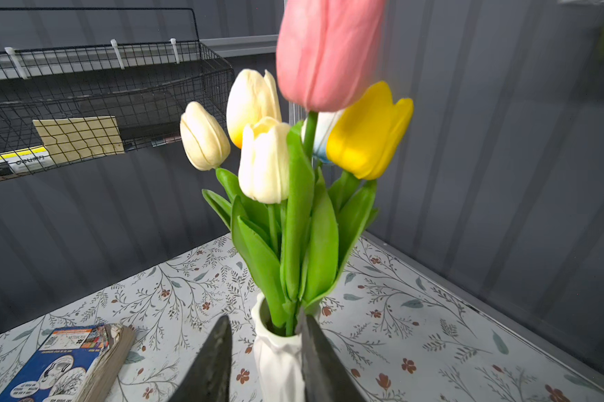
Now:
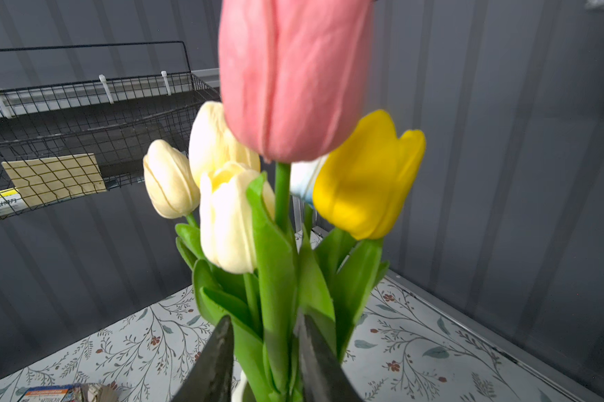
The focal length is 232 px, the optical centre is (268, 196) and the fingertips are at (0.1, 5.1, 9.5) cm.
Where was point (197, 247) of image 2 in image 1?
[233, 186]
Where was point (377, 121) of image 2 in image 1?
[380, 89]
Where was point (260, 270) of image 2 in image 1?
[290, 195]
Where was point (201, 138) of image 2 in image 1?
[239, 99]
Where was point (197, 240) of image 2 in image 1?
[234, 181]
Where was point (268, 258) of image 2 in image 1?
[298, 184]
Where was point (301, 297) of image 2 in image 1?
[313, 224]
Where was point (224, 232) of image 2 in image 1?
[262, 169]
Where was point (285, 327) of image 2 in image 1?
[300, 246]
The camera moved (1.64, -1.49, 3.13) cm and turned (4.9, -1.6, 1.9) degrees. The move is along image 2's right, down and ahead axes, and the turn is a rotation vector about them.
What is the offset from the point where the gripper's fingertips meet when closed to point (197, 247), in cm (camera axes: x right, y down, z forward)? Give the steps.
Same point in image 1: (233, 186)
Lens distortion: small
With the camera's turn undone = (233, 186) rotated by (-4.9, 1.6, -1.9) degrees = (240, 207)
Disparity in x = 240 - 197 = 43 px
Pixels from centre = 240 - 268 = -28 px
Depth = (focal length * move right - pixels from centre * move ahead) / disparity = (232 * 1.64 - (-28) * 3.13) / 43 = (380.48 - (-87.64)) / 43 = 468.12 / 43 = 10.9 cm
Right of the camera: about -3.3 cm
Down from the camera: about 2.2 cm
Offset = (right, down, depth) - fingertips = (-3.3, 2.2, 10.9) - (0.1, 5.1, 9.5) = (-3.4, -2.9, 1.4) cm
Would the fingertips close on that exact spot? no
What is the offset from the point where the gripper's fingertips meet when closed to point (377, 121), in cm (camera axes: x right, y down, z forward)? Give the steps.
Same point in image 1: (380, 89)
Lens distortion: small, but non-square pixels can throw off triangulation
Estimated depth: about 8.1 cm
Right of the camera: about 3.8 cm
Down from the camera: about -2.4 cm
Offset = (right, down, depth) - fingertips = (3.8, -2.4, 8.1) - (0.1, 5.1, 9.5) = (3.7, -7.5, -1.4) cm
Would the fingertips close on that exact spot? no
